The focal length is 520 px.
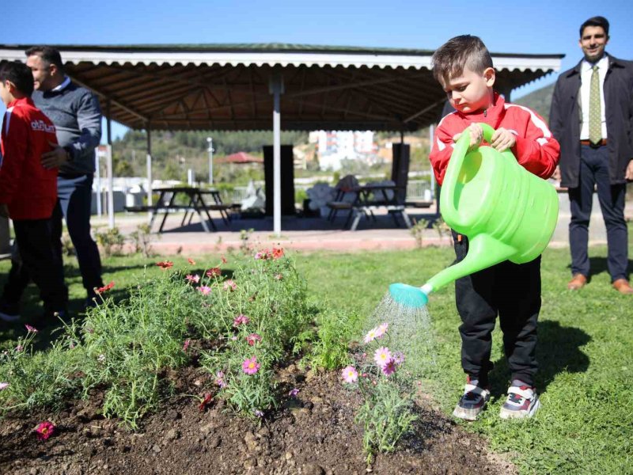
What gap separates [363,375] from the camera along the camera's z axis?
6.46 feet

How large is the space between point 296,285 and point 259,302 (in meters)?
0.26

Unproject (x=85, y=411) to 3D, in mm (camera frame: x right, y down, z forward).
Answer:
(-891, 671, 1993)

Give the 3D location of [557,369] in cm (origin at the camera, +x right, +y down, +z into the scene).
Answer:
(122, 67, 262)

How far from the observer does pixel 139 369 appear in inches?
77.1

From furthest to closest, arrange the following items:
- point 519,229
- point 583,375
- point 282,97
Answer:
point 282,97 → point 583,375 → point 519,229

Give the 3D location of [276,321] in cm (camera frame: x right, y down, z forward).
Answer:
(-19, 39, 242)

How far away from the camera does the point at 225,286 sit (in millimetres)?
2527

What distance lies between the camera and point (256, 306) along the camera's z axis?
2.43 metres

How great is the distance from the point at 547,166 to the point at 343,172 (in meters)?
58.2

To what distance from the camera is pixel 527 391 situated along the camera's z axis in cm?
215

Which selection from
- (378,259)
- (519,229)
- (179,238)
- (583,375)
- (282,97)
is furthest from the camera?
(282,97)

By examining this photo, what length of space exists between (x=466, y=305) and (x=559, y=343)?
1.29 m

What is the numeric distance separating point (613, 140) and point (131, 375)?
3874 millimetres

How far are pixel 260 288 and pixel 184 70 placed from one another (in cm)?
712

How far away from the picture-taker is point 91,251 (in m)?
3.68

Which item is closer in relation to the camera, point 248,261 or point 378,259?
point 248,261

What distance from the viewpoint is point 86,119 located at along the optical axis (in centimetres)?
362

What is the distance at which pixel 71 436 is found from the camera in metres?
1.81

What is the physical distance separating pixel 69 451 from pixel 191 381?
617 mm

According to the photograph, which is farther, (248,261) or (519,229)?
(248,261)

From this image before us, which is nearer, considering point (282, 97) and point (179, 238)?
point (179, 238)

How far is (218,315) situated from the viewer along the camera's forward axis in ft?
8.32
